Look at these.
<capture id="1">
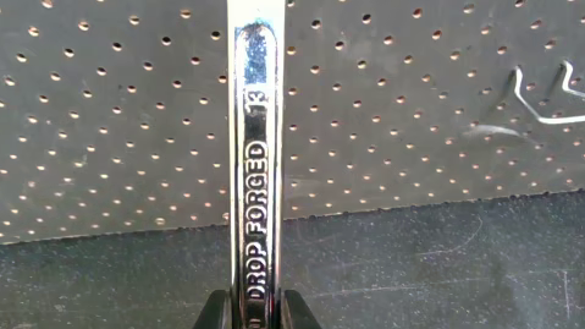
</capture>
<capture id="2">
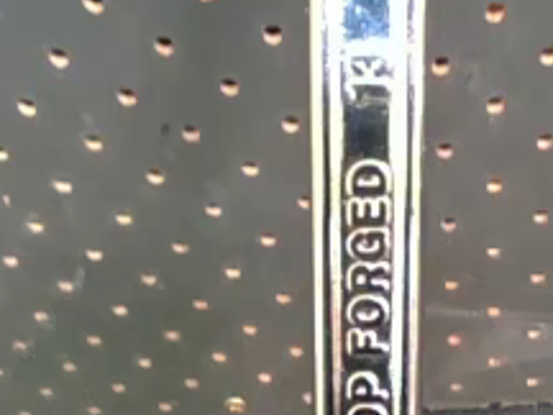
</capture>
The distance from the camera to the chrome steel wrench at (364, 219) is 0.080m.
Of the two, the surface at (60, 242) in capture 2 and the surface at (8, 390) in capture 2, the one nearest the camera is the surface at (60, 242) in capture 2.
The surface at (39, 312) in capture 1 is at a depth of 0.269m.
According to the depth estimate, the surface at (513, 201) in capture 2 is 0.226m from the camera.
